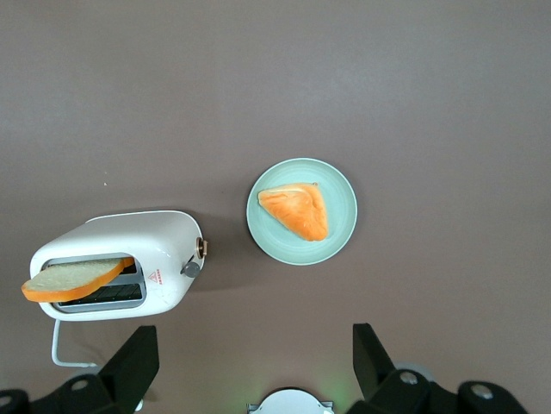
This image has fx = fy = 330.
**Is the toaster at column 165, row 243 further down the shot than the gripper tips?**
No.

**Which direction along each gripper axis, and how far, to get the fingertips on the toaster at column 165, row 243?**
Go 16 centimeters to the left, 4 centimeters down and 33 centimeters forward.

